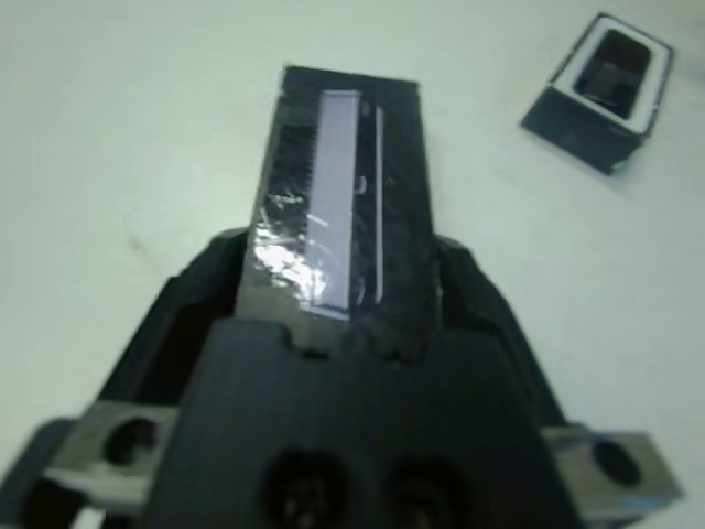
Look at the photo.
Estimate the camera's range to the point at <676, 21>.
9.5 inches

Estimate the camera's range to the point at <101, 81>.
6.8 inches

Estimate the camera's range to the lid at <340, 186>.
3.9 inches

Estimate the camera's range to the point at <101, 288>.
5.1 inches

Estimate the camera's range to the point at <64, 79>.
6.7 inches

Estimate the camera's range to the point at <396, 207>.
3.8 inches

